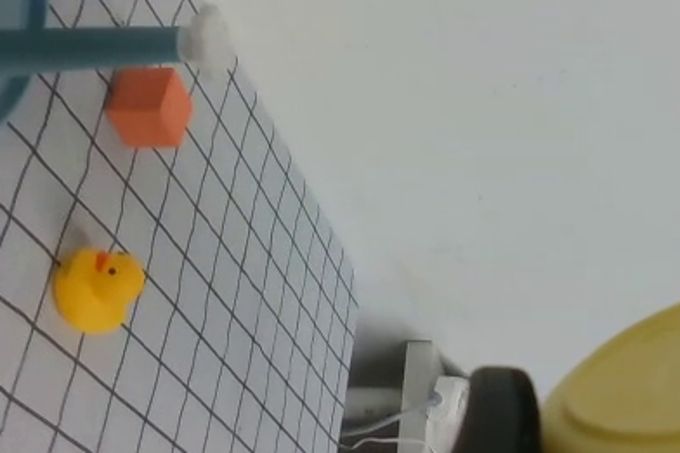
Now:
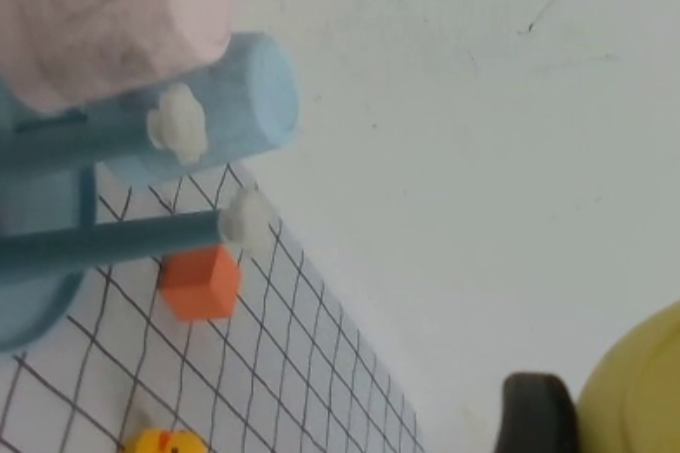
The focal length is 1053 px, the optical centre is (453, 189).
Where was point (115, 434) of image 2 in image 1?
[51, 248]
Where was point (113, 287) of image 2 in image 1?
[58, 100]
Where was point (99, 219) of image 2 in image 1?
[49, 24]
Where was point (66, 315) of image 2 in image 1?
[7, 121]
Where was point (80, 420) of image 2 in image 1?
[15, 230]
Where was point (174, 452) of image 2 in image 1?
[111, 272]
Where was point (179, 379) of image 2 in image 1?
[120, 203]
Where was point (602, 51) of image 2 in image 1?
out of view
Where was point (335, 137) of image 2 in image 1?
out of view
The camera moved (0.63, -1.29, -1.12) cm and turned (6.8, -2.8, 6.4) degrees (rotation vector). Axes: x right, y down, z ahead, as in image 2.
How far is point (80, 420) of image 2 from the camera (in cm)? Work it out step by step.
Same point in image 1: (15, 230)
Lens distortion: small
With the camera's turn undone = (15, 230) rotated by (-6.8, 2.8, -6.4) degrees = (83, 400)
Disparity in y = 400 - 420 = -20 px
Pixels from centre = 400 - 189 = 211 px
Depth = (focal length × move down - pixels from centre × move ahead) / disparity = (1053 × (-1.29) - 211 × (-1.12)) / (-20) = (-1358.37 - (-236.32)) / (-20) = -1122.05 / (-20) = 56.1 cm
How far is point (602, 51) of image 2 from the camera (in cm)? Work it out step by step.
Same point in image 1: out of view, so can't triangulate
Estimated depth ≈ 71.5 cm
